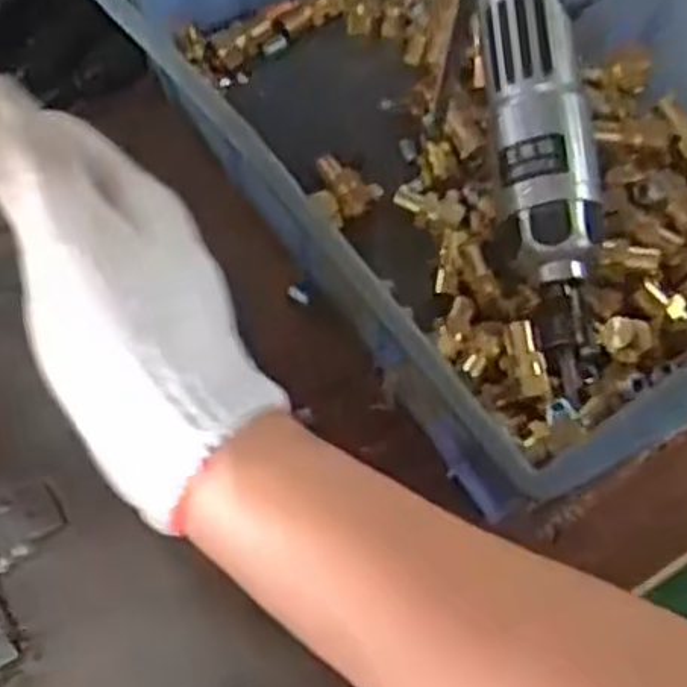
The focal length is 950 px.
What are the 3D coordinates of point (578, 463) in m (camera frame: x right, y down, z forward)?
(0.077, 0.041, 0.321)

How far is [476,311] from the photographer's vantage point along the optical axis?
0.423 metres

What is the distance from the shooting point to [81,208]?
0.910ft

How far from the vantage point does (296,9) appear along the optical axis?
483mm

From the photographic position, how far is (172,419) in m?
0.278

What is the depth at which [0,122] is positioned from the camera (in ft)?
0.938

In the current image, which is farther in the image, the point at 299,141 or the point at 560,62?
the point at 299,141

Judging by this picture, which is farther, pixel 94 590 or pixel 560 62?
pixel 560 62

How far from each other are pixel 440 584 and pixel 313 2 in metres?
0.315

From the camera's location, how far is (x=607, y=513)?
410 mm

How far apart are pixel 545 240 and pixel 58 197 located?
19.9cm

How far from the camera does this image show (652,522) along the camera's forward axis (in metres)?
0.416

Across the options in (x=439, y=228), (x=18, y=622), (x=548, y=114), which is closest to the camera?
(x=18, y=622)

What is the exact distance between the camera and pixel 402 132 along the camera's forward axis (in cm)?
46.8

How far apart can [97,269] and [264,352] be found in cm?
16.9

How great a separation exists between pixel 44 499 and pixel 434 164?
22.9cm

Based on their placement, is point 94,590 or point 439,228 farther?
point 439,228

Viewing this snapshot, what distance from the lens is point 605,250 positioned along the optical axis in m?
0.417

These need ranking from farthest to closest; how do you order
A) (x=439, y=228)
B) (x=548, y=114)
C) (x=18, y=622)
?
(x=439, y=228) > (x=548, y=114) > (x=18, y=622)

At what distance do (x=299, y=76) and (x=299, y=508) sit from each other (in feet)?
0.877

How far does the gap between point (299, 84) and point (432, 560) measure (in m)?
0.278

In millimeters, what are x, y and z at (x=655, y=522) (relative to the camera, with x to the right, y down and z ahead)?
(134, 78, 415)

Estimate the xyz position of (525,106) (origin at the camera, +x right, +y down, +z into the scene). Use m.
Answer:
(0.072, -0.093, 0.403)
